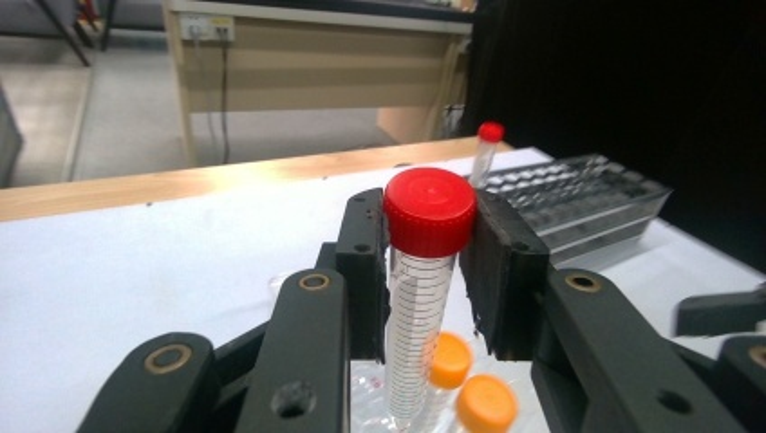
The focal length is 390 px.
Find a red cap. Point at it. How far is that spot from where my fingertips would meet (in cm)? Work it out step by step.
Where the fingertips would meet: pixel (417, 223), depth ~ 11.2 cm
Red cap: pixel (429, 199), depth ~ 9.5 cm
Ahead = object depth - fingertip depth = 9.5 - 11.2 = -1.7 cm
Right of the fingertips ~ 0.1 cm
Down from the fingertips ~ -0.6 cm
Straight-line distance = sqrt(ahead**2 + right**2 + down**2) = sqrt((-1.7)**2 + 0.1**2 + (-0.6)**2) = 1.8 cm
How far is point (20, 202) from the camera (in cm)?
40.6
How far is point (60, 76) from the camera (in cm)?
251.9
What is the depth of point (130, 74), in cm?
275.4
